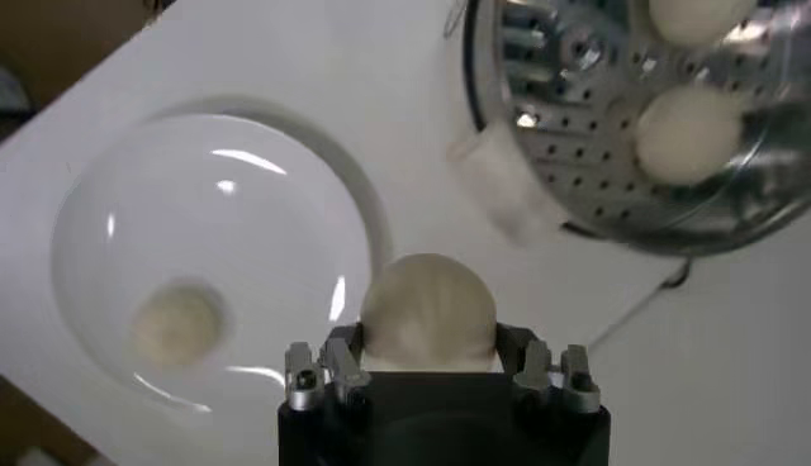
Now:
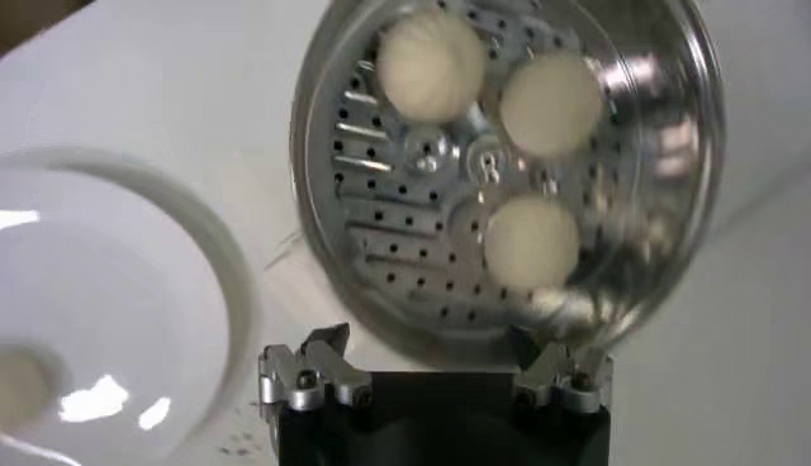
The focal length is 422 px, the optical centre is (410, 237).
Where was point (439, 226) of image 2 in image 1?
[593, 124]
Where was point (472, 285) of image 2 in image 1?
[625, 183]
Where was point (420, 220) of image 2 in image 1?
[575, 121]
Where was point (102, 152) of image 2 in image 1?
[245, 99]
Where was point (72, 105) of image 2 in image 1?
[218, 56]
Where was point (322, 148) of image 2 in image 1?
[487, 53]
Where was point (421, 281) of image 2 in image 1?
[577, 181]
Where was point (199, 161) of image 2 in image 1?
[331, 101]
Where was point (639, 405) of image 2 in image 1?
[758, 323]
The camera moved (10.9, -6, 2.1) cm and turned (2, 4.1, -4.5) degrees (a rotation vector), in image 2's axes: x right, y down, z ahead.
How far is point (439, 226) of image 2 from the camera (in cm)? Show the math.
Same point in image 1: (593, 124)
Lens distortion: small
Without the rotation = (593, 124) rotated by (-2, -4.1, 4.5) degrees = (564, 156)
Parallax in x = 564 - 439 = 125 px
Pixels from centre = 564 - 410 = 154 px
Depth = (focal length × move right - pixels from centre × move ahead) / parallax = (422 × 10.9 - 154 × 2.1) / 125 = (4599.8 - 323.4) / 125 = 4276.4 / 125 = 34.2 cm
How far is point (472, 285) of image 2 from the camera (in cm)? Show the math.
Same point in image 1: (625, 183)
Lens distortion: small
Without the rotation = (625, 183) rotated by (-2, -4.1, 4.5) degrees = (591, 215)
Parallax in x = 591 - 472 = 119 px
Pixels from centre = 591 - 410 = 181 px
Depth = (focal length × move right - pixels from centre × move ahead) / parallax = (422 × 10.9 - 181 × 2.1) / 119 = (4599.8 - 380.1) / 119 = 4219.7 / 119 = 35.5 cm
